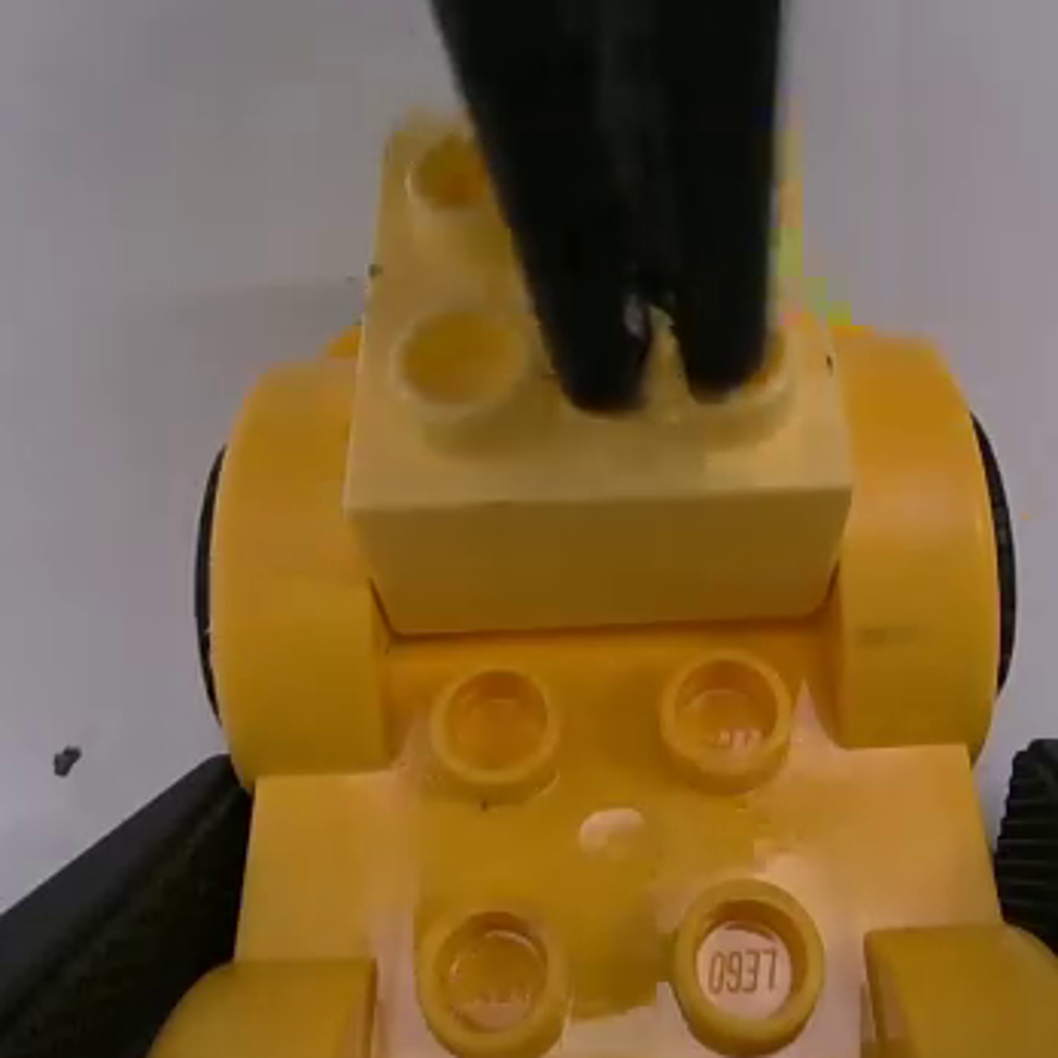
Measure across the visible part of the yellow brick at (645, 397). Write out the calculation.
Real size ~ 3.1 cm
Opposite edges: (360, 368), (847, 419)
Apparent size = sqrt((847 - 360)**2 + (419 - 368)**2) = 490 px
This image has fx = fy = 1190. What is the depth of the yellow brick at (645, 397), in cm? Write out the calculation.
Distance from the camera = focal length * real size / apparent size = 1190 * 3.1 / 490 = 7.5 cm
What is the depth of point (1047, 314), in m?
0.132
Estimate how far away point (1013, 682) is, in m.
0.109
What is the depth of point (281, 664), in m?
0.081
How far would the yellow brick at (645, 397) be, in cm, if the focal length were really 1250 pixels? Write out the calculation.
Distance from the camera = focal length * real size / apparent size = 1250 * 3.1 / 490 = 7.9 cm
